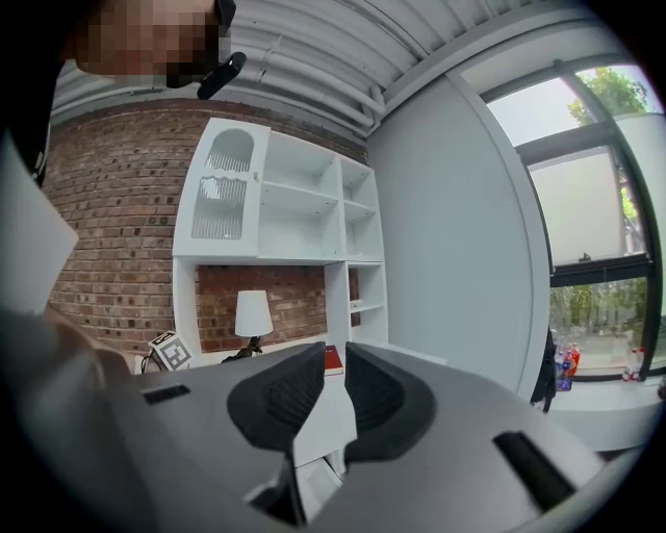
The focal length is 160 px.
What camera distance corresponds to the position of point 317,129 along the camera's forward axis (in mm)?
1169

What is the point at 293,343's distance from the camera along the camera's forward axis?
82.9 centimetres

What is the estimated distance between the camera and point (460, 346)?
29.58 inches

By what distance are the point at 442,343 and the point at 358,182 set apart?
49.91 inches

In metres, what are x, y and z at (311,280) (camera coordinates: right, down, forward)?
(-0.156, 0.087, 1.009)

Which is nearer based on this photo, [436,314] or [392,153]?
[436,314]

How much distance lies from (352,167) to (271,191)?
0.582 meters

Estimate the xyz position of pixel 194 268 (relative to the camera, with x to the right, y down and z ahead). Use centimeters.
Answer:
(-68.5, 0.4, 61.0)

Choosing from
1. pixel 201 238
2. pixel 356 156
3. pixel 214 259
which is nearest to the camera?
pixel 201 238

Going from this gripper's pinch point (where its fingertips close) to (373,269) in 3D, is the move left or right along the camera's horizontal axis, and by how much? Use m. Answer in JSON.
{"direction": "right", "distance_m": 0.247}

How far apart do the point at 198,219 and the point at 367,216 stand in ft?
3.057

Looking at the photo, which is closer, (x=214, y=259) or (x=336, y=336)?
(x=214, y=259)

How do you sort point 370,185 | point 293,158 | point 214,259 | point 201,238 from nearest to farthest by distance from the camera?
point 201,238
point 214,259
point 293,158
point 370,185

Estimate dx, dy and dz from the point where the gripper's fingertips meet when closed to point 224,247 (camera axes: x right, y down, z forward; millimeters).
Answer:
(-384, -123, 377)

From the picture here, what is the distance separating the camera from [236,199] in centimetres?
51.9

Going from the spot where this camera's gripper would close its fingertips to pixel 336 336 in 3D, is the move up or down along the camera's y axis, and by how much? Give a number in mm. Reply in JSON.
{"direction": "down", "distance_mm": 339}

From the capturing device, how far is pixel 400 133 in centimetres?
109.2

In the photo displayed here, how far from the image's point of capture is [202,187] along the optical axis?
0.447 meters

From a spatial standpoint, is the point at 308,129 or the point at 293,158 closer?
the point at 293,158

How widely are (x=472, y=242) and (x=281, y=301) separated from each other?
3.858 feet

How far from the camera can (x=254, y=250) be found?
53.8 centimetres

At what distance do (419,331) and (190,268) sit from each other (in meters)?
1.398

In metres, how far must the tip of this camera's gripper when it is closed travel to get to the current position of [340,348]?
0.801

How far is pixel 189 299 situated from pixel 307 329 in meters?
0.676

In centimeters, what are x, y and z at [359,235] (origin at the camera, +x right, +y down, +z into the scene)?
(16.9, -22.2, 109.0)

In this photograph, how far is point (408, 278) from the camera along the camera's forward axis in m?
1.090

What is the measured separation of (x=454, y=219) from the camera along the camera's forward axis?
818 millimetres
